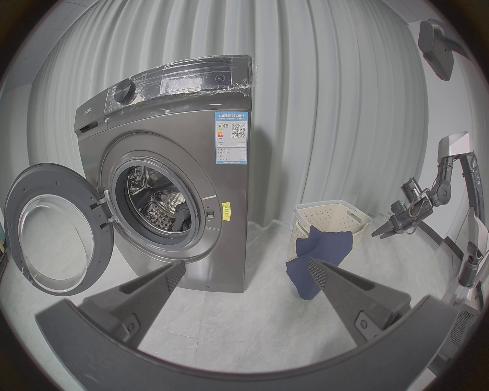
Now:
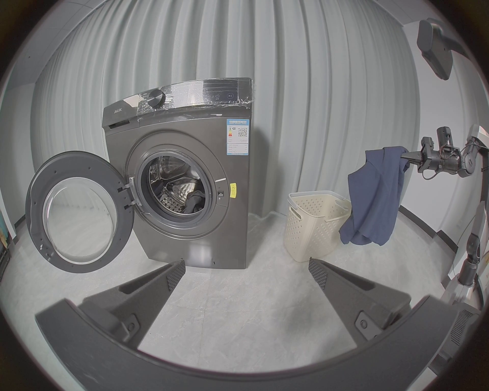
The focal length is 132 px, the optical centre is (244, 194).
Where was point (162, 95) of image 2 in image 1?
[130, 85]
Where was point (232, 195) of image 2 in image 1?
[225, 218]
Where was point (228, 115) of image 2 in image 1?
[217, 107]
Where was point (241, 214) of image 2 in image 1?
[238, 239]
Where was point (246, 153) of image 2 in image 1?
[243, 160]
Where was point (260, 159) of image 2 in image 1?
[262, 163]
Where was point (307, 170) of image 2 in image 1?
[314, 175]
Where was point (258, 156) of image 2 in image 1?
[260, 160]
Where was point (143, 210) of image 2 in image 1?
[124, 227]
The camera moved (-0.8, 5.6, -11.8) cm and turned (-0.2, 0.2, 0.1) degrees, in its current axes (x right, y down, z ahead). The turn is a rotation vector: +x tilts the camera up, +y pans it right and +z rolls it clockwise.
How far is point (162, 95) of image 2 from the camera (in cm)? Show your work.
Match in image 1: (130, 85)
Lens distortion: too large to triangulate
Depth ≈ 29.8 cm
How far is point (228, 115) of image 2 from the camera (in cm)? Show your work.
Match in image 1: (217, 107)
Lens distortion: too large to triangulate
Depth ≈ 34.8 cm
